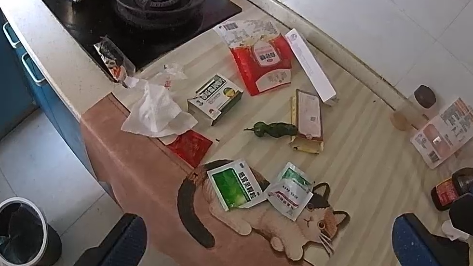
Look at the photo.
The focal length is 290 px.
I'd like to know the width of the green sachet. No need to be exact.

Approx. 70 millimeters

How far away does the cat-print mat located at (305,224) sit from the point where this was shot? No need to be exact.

Approx. 459 millimeters

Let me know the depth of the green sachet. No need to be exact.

Approx. 448 millimeters

